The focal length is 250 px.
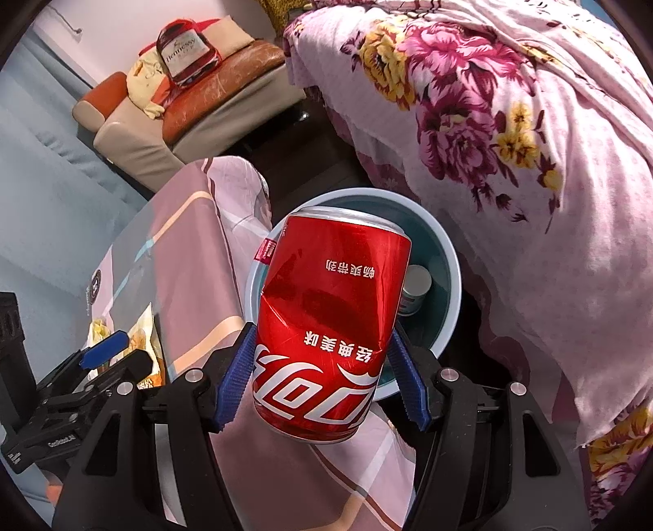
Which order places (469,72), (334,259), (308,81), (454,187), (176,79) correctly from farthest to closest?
(176,79) > (308,81) > (454,187) > (469,72) > (334,259)

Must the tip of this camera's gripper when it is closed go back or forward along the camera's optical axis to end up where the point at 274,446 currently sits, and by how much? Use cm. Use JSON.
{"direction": "forward", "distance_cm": 3.3}

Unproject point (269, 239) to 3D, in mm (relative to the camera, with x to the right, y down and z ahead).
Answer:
(-66, -31, 307)

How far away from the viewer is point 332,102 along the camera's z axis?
0.439 meters

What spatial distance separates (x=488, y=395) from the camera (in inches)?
2.59

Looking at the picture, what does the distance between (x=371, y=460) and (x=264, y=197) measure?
1.792ft

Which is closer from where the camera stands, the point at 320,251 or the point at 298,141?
the point at 320,251

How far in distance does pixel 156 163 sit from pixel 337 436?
1.233m

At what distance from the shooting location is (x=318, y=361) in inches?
3.60

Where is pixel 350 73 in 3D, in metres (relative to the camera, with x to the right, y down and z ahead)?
(0.042, -0.288, 0.300)

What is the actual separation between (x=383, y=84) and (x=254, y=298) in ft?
1.023

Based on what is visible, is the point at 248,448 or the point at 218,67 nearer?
the point at 248,448

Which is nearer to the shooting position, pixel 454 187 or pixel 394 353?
pixel 394 353

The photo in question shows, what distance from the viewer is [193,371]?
0.244 feet

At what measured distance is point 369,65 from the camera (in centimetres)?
25.0

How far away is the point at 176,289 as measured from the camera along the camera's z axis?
26.4 cm

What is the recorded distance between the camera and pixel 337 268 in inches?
3.74

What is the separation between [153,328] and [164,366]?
4.5 centimetres

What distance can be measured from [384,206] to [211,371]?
9.97 inches

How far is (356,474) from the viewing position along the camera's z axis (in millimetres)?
190

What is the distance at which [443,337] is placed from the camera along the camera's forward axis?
7.61 inches

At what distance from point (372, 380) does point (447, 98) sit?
23.8 centimetres

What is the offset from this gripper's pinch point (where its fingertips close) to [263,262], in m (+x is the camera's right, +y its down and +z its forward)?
(-0.075, -0.038, 0.175)

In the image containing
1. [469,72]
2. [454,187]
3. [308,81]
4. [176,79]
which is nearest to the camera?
[469,72]

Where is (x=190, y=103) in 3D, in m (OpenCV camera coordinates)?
(-0.577, -0.698, 0.822)

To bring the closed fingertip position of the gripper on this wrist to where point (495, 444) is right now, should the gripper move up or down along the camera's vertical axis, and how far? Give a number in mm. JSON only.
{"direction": "down", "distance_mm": 22}

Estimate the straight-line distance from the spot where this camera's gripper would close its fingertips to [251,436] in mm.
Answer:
133
